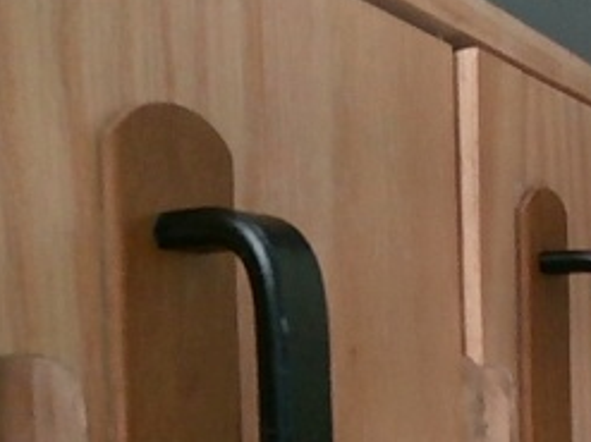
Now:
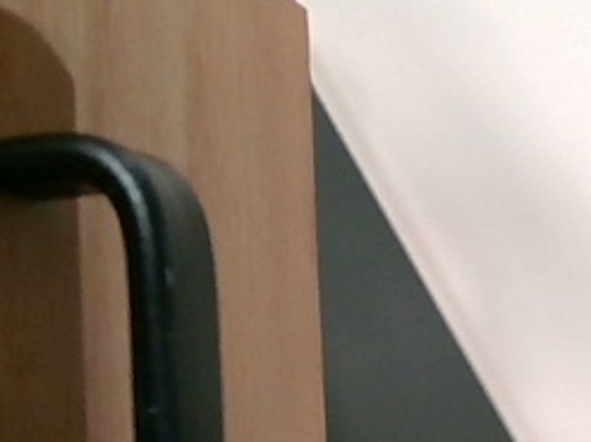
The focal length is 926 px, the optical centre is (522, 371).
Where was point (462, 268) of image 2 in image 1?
out of view
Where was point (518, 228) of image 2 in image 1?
out of view
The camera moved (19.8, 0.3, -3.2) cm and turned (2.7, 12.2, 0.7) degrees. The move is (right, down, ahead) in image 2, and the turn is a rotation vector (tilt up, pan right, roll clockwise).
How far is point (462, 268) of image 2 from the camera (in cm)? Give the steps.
Same point in image 1: out of view, so can't triangulate
Depth ≈ 40.1 cm
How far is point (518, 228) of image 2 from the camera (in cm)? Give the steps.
Same point in image 1: out of view, so can't triangulate
Depth ≈ 39.4 cm
